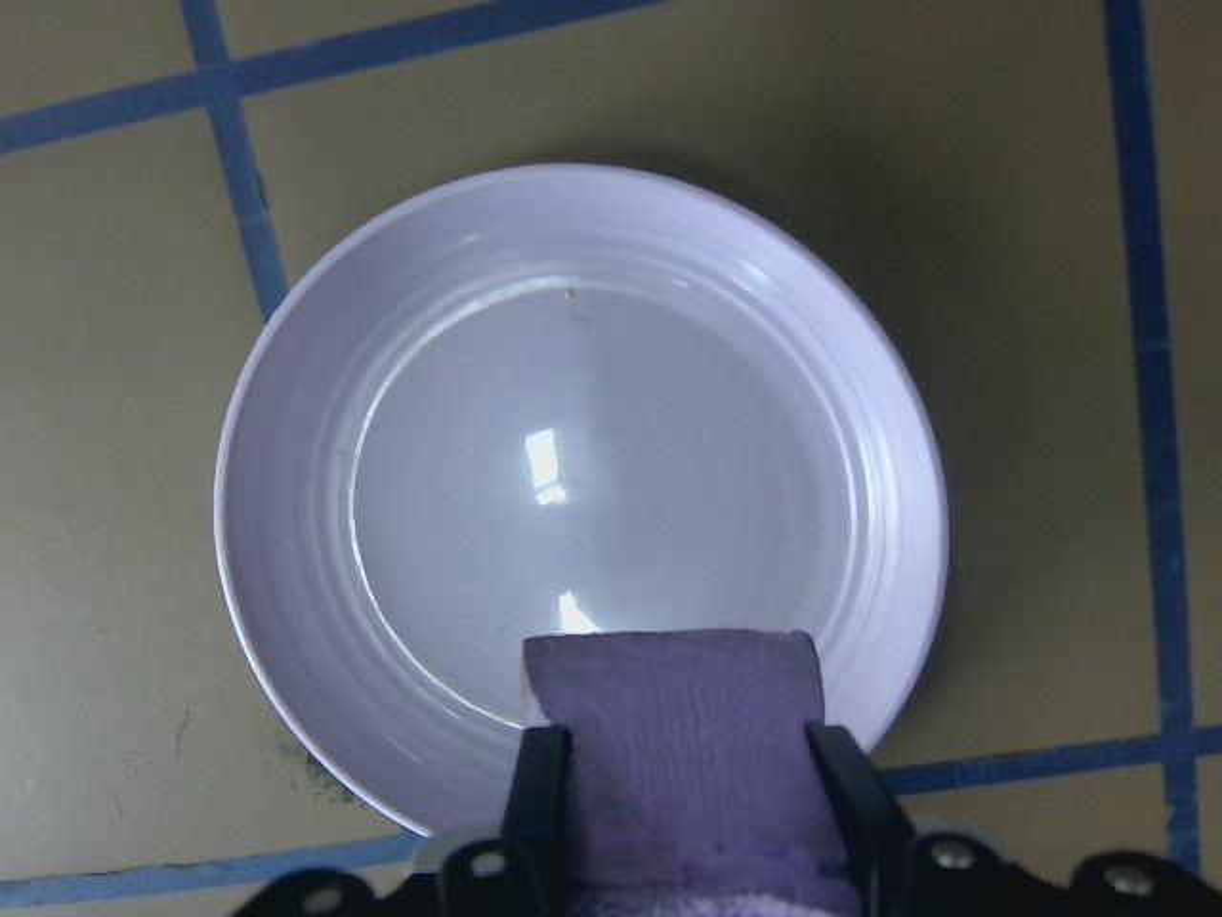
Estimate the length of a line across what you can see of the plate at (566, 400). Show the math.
Real size ≈ 19.4 cm
Edges: (218, 549), (923, 412)
Apparent size = sqrt((923 - 218)^2 + (549 - 412)^2) = 718 px
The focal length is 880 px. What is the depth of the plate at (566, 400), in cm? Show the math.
Depth = focal length * real size / apparent size = 880 * 19.4 / 718 = 23.8 cm
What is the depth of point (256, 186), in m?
0.251
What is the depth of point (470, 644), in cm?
27.2
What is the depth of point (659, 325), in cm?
24.8
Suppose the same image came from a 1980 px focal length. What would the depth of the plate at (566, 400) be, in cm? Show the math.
Depth = focal length * real size / apparent size = 1980 * 19.4 / 718 = 53.5 cm
